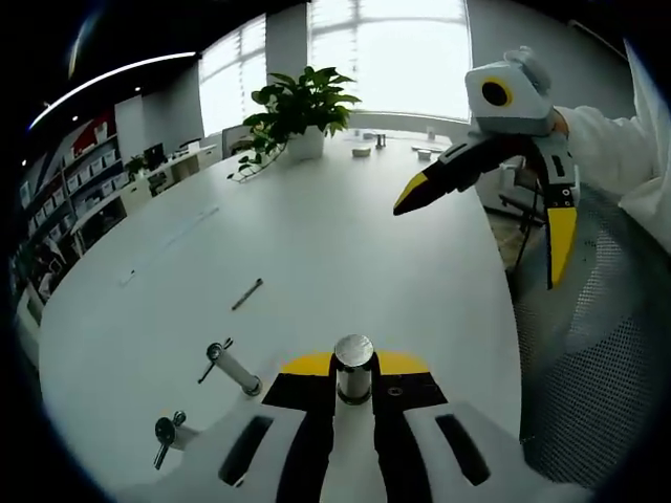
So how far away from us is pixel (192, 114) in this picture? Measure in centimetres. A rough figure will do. 279 centimeters
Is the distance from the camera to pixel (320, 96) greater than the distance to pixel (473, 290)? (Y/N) Y
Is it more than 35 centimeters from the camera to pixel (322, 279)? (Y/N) N
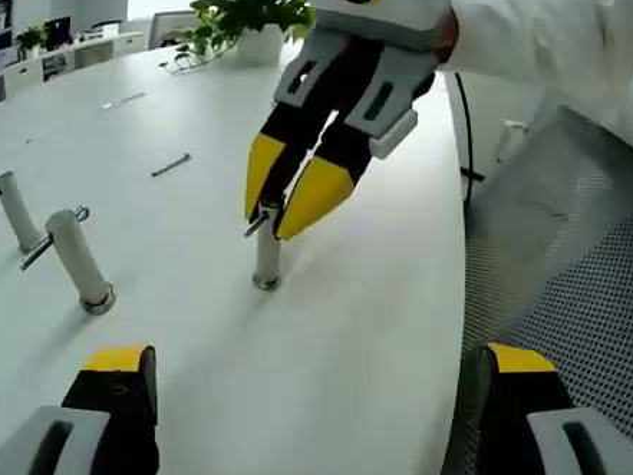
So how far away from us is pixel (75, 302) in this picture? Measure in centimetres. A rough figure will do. 15 centimeters
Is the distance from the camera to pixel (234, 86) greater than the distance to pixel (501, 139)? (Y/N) N
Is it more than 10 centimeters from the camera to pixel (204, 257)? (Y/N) Y
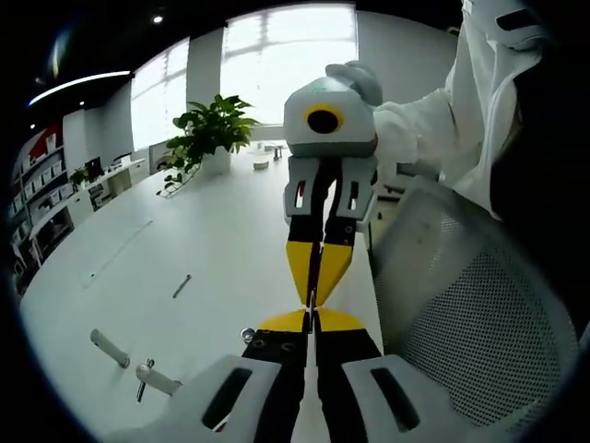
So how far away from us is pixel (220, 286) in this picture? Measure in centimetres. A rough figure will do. 27 centimeters
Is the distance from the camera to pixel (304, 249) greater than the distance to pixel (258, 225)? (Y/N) N
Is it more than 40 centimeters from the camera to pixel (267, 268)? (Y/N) N
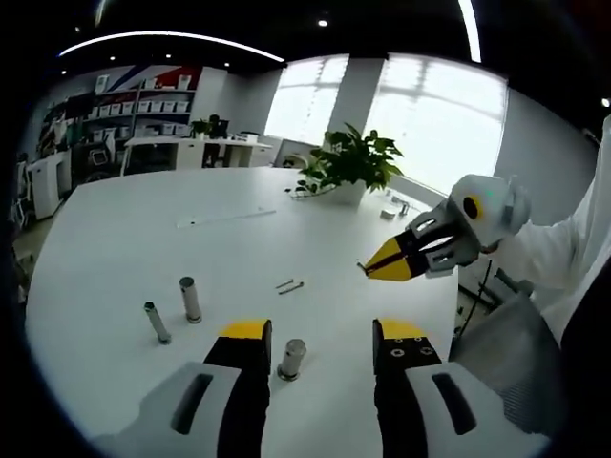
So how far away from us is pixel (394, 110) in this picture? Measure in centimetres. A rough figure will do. 217 centimeters
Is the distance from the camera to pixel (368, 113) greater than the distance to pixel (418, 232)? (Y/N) Y
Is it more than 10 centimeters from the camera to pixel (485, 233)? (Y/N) Y
